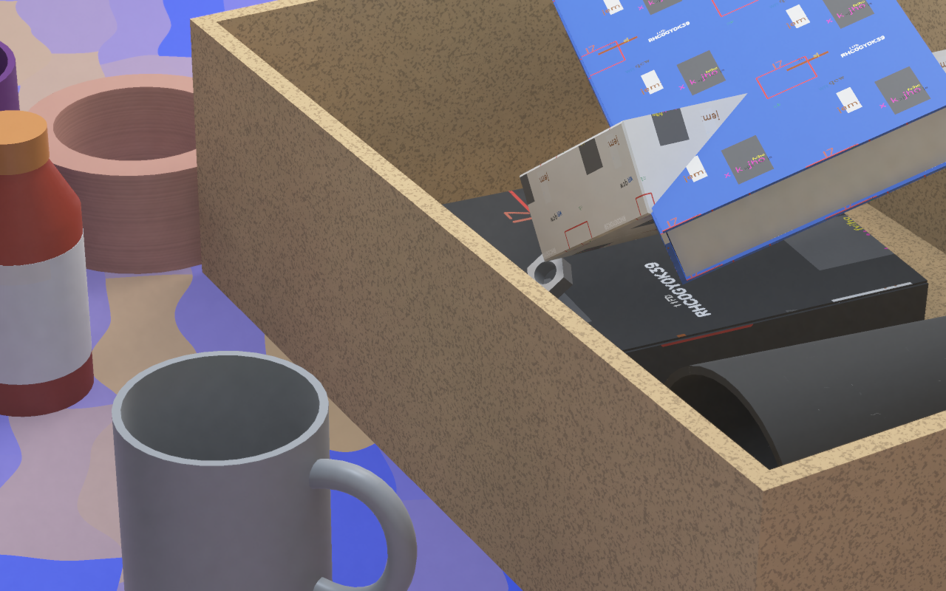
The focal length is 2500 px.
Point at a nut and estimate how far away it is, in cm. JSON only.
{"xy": [559, 278], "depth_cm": 101.7}
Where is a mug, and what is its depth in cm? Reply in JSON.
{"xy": [239, 500], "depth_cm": 81.6}
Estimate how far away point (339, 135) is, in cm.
94.3
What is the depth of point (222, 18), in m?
1.037
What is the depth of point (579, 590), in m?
0.857
